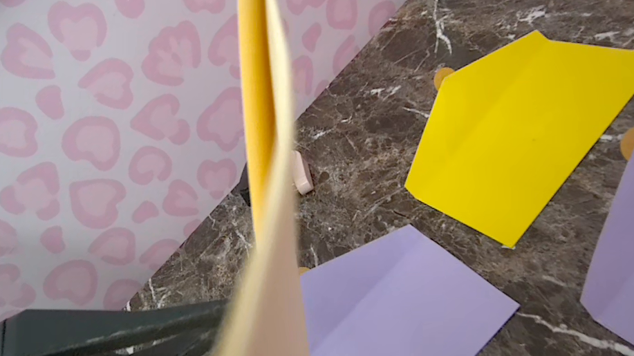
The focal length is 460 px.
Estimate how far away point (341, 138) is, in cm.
59.7
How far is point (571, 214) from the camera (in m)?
0.38
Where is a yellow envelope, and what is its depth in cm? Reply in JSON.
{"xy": [531, 104], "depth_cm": 45.8}
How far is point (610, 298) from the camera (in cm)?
32.6
